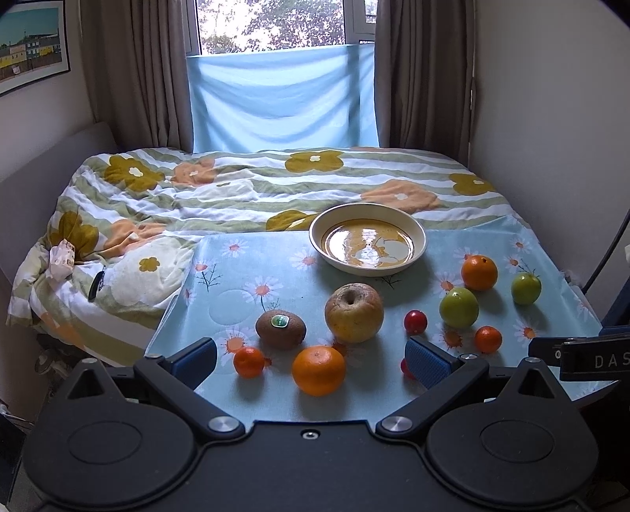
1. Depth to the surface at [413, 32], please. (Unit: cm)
107.1
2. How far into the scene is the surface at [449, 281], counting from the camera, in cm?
43.5
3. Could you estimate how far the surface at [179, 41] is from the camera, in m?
1.120
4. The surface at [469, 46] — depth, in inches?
40.7
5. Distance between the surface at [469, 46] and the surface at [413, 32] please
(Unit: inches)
12.3
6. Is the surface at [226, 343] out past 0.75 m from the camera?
no
